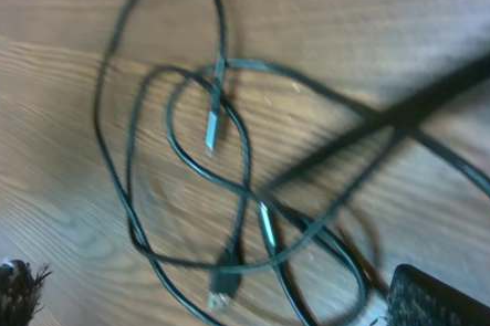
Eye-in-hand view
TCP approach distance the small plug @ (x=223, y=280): 9.9 cm
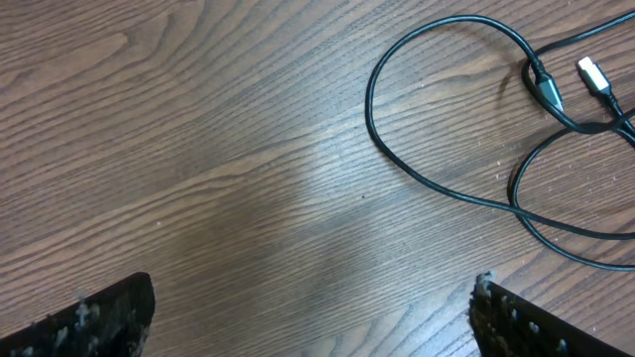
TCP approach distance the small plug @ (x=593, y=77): 19.0 cm
